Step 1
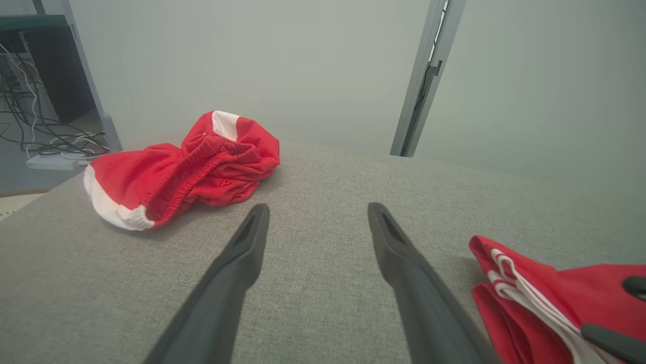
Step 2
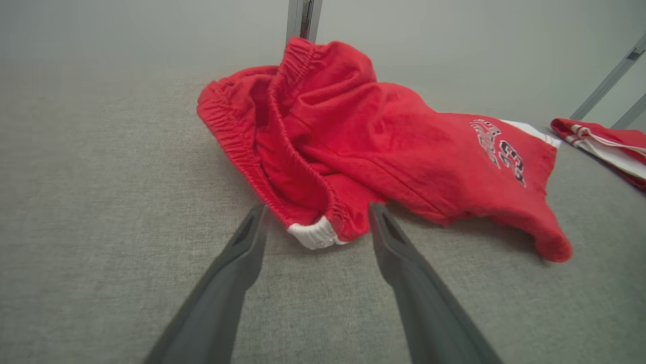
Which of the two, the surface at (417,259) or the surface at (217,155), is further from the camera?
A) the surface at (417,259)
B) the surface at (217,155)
B) the surface at (217,155)
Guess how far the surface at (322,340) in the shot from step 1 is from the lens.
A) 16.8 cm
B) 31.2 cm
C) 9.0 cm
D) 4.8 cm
A) 16.8 cm
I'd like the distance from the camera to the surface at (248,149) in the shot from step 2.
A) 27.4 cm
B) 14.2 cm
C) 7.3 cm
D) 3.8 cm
B) 14.2 cm
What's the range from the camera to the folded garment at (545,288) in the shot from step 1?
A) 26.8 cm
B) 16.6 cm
B) 16.6 cm
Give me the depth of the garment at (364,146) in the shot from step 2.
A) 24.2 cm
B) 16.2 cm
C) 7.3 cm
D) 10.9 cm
B) 16.2 cm
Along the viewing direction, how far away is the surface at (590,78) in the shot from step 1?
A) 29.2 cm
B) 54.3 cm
B) 54.3 cm
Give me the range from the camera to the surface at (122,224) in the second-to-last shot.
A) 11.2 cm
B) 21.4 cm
B) 21.4 cm
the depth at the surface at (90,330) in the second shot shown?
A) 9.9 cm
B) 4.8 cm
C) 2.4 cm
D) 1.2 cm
A) 9.9 cm
